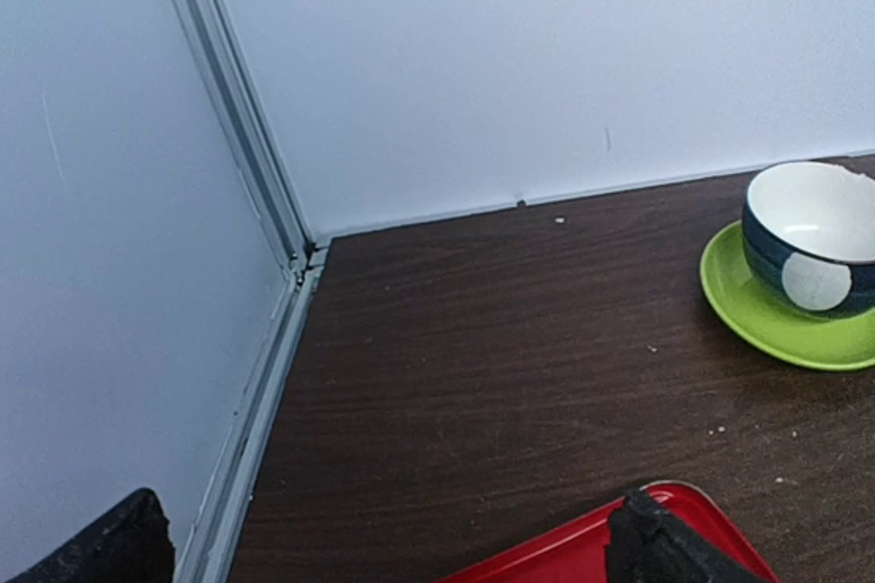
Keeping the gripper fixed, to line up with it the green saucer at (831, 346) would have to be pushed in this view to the left.
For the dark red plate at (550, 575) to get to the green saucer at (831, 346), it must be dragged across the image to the right.
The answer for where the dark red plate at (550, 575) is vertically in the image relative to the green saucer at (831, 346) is down.
